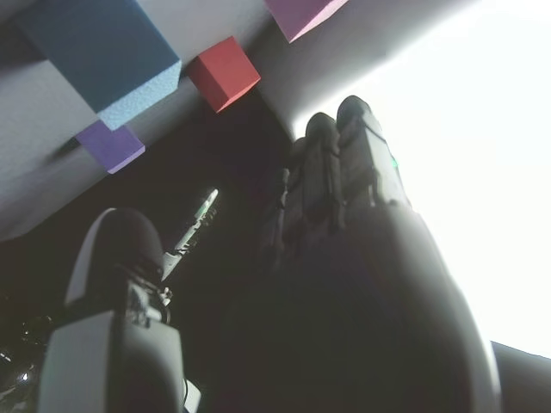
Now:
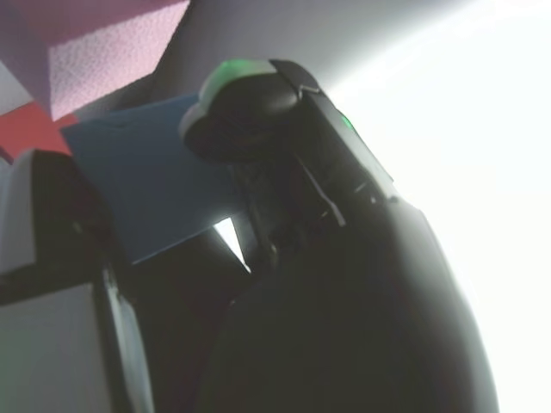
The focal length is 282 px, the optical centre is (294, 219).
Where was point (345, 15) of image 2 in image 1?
out of view
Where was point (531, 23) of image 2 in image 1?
out of view
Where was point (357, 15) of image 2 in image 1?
out of view
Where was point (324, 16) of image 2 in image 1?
out of view
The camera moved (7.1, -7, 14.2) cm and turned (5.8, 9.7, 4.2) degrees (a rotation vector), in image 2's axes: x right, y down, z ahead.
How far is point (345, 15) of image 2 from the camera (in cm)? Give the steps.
In image 1: out of view, so can't triangulate
Estimated depth ~ 25.1 cm
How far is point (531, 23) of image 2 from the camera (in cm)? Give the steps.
In image 1: out of view, so can't triangulate
Estimated depth ~ 20.6 cm
